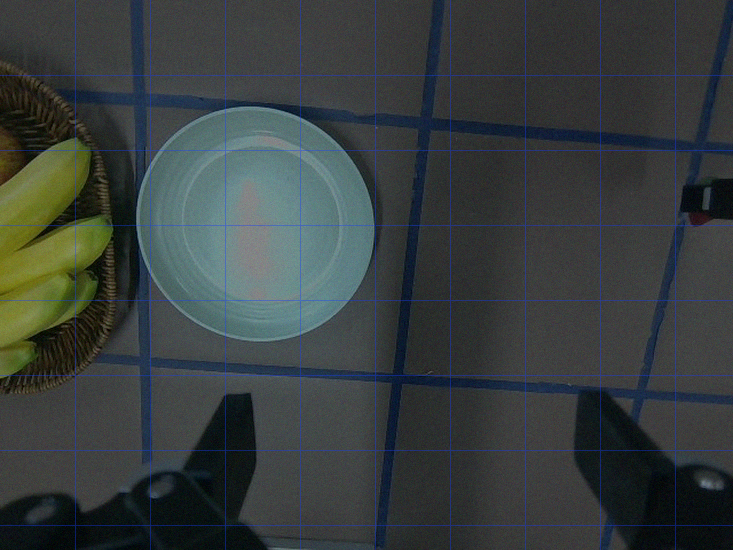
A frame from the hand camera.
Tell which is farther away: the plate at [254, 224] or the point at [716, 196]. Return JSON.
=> {"estimate": "plate at [254, 224]"}
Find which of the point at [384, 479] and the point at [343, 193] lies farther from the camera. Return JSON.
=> {"estimate": "point at [384, 479]"}
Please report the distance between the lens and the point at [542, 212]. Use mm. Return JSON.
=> {"estimate_mm": 474}
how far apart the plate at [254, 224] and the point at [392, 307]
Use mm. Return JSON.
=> {"estimate_mm": 144}
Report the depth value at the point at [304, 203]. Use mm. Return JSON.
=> {"estimate_mm": 460}
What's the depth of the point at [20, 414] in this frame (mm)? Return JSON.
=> {"estimate_mm": 516}
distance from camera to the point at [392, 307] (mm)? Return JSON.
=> {"estimate_mm": 494}
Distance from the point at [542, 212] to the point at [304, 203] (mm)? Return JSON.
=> {"estimate_mm": 209}
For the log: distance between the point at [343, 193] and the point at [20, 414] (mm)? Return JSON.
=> {"estimate_mm": 382}
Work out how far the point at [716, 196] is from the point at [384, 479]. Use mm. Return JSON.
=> {"estimate_mm": 391}
